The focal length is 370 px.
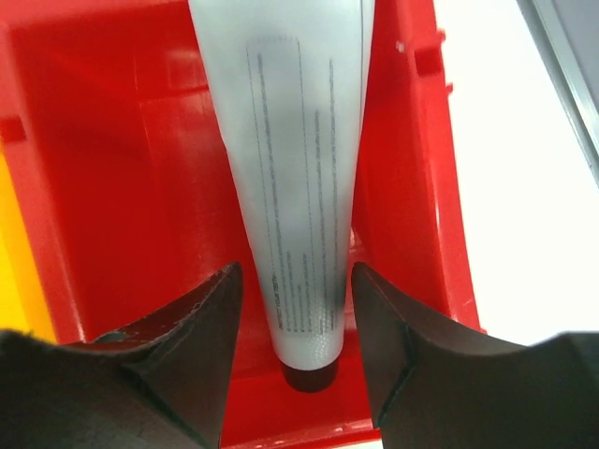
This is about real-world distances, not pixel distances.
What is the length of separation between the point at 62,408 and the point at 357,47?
0.10 meters

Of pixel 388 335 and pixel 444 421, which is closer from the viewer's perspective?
pixel 444 421

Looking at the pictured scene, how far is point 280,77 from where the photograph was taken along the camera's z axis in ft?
0.30

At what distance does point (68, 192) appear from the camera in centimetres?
11.2

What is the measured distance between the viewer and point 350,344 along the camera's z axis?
18.7 cm

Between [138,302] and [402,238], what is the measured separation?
106 millimetres

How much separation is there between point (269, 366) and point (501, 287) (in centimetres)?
12.8

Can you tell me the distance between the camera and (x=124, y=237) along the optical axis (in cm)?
14.1

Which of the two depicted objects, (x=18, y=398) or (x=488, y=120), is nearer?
(x=18, y=398)

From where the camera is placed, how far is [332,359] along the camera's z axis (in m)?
0.15

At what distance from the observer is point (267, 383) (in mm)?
182

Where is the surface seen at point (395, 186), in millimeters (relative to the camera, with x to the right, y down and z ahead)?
(35, -15, 135)

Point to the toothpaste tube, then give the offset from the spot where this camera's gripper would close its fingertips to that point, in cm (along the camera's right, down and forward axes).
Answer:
(299, 139), offset (0.1, -4.2, -4.8)

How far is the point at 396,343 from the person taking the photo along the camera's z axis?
8.2 cm

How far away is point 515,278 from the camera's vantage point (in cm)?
18.8

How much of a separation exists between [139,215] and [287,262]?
0.07 metres

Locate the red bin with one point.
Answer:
[93,187]

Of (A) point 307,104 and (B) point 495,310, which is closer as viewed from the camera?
(A) point 307,104

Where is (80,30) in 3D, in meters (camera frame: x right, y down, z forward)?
(-0.066, -0.059, 0.108)
